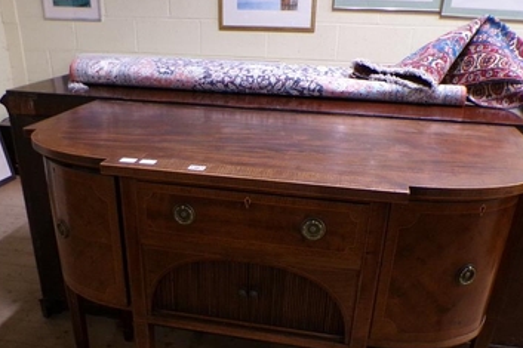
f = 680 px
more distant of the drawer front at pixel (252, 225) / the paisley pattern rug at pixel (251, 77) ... paisley pattern rug
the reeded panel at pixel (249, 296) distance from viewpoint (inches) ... 68.9
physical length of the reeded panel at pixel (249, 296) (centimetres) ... 47.4
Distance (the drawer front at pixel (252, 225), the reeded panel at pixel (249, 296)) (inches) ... 8.7
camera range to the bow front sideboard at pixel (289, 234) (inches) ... 63.2
